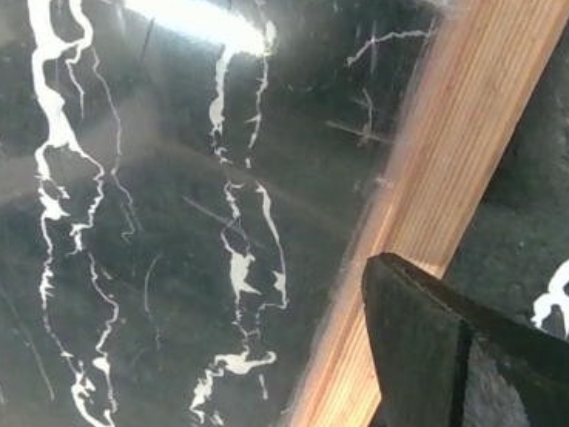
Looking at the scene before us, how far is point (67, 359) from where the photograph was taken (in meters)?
0.253

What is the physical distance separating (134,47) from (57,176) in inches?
2.17

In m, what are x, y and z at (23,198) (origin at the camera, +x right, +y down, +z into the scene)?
(-0.086, -0.005, 0.213)

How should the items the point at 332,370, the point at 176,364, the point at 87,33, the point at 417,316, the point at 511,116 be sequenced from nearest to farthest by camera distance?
the point at 417,316, the point at 511,116, the point at 87,33, the point at 332,370, the point at 176,364

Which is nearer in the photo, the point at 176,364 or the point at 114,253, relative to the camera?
the point at 114,253

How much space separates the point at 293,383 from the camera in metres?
0.226

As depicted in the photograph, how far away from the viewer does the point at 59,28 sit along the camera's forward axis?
176 mm

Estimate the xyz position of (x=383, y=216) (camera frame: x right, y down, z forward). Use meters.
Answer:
(0.025, 0.001, 0.182)

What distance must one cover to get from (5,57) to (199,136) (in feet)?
0.205

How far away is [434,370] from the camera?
4.30 inches

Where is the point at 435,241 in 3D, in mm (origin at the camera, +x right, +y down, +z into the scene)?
(38, 7, 176)

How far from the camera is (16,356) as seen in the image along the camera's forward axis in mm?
260

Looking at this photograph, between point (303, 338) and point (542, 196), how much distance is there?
0.276 ft

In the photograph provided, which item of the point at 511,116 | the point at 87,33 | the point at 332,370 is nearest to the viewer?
the point at 511,116

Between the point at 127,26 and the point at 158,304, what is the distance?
9.5cm

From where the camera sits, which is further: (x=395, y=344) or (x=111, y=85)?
(x=111, y=85)

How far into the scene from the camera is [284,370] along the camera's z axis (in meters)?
0.224

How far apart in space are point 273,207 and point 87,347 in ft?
0.339

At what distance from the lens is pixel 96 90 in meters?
0.183

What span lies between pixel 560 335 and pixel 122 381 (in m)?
0.151

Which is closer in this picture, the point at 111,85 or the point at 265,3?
the point at 265,3

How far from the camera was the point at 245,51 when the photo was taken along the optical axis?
0.546 feet

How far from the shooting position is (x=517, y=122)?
6.20 inches
